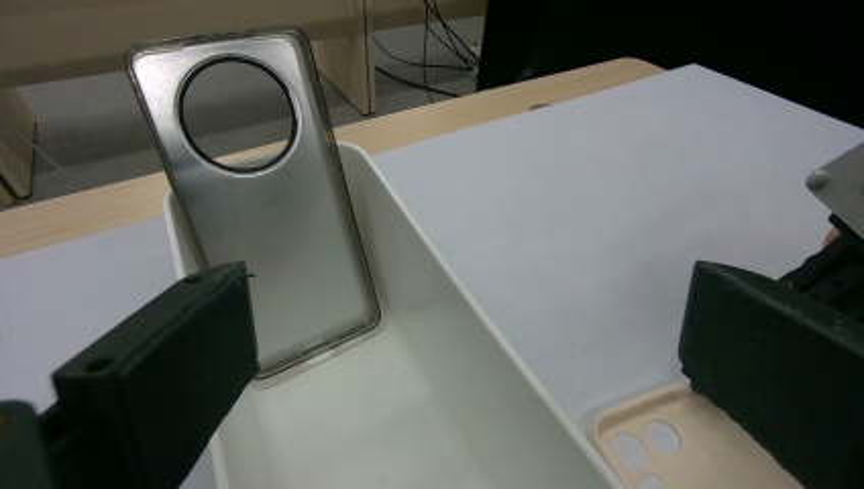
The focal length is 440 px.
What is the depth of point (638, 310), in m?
0.280
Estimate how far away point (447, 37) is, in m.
1.914
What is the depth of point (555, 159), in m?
0.408
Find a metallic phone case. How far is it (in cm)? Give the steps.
Pixel: (267, 212)
Edges: (211, 37), (328, 348)
Span in pixels = √((328 − 211)² + (348 − 37)²) = 332 px
True span ≈ 16.4 cm
Depth = focal length × true span ÷ span in pixels = 440 × 16.4 ÷ 332 = 21.7 cm
